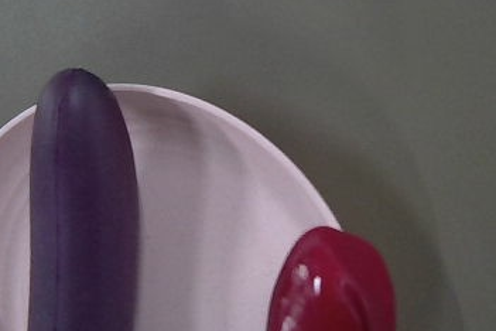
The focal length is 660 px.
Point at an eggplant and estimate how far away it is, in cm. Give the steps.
Pixel: (82, 193)
Opposite edges: (31, 262), (134, 267)
Apparent size = √((134 − 31)² + (267 − 262)²) = 103 px
Physical size ≈ 3.7 cm
Depth = focal length × physical size / apparent size = 660 × 3.7 / 103 = 23.7 cm
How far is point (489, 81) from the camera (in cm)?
23.8
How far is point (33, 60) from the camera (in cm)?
30.3
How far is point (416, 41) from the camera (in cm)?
24.6
